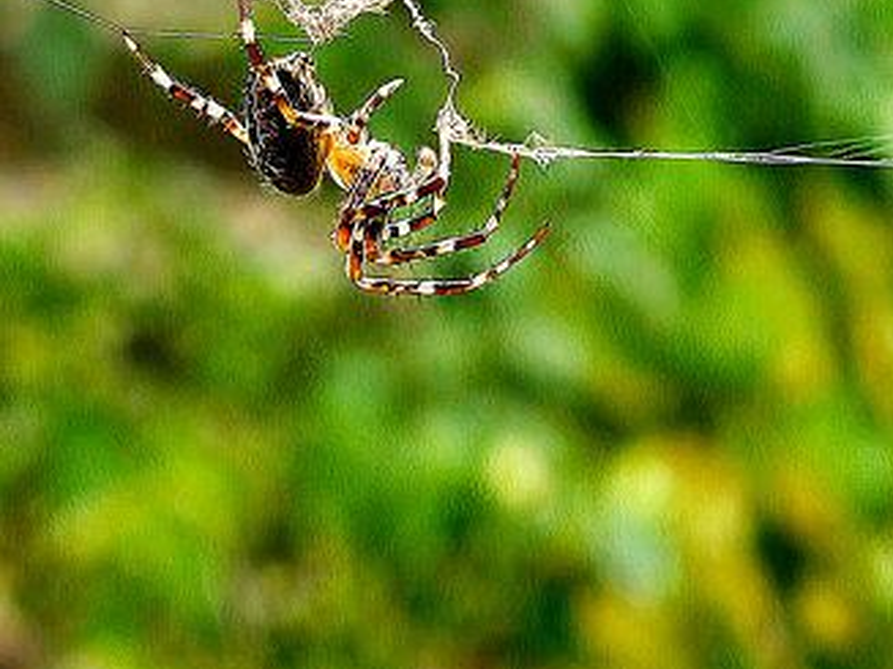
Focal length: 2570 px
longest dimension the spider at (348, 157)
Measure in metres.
0.039 m.
